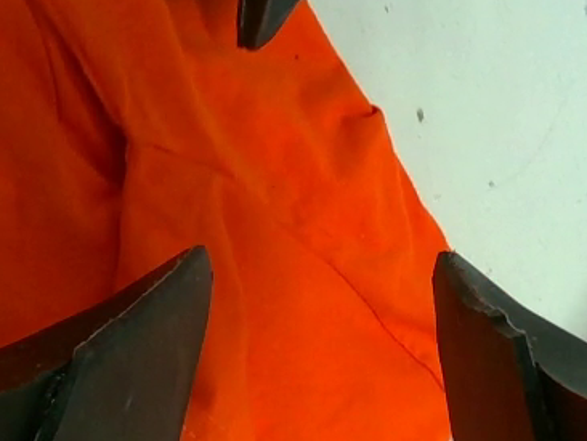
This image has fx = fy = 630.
The distance between the lens and the spot at <286, 66> is 24.6 cm.
Behind the spot at <457, 295>, at a greater camera distance, sits the spot at <16, 165>, by 6.4 cm.
The spot at <214, 299> lies at roughly 19.4 cm from the camera.
The distance from the spot at <504, 103> to the spot at <281, 393> is 23.2 cm.
